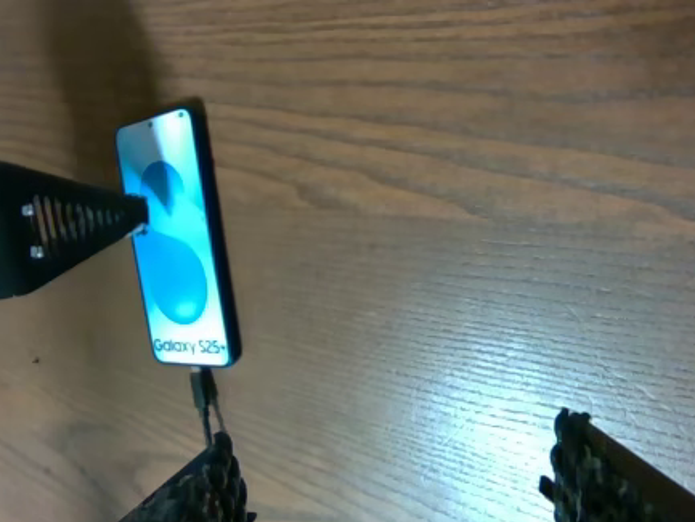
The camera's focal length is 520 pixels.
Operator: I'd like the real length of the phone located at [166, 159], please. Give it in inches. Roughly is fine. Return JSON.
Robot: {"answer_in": 6}
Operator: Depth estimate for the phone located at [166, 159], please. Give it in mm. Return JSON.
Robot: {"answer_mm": 312}
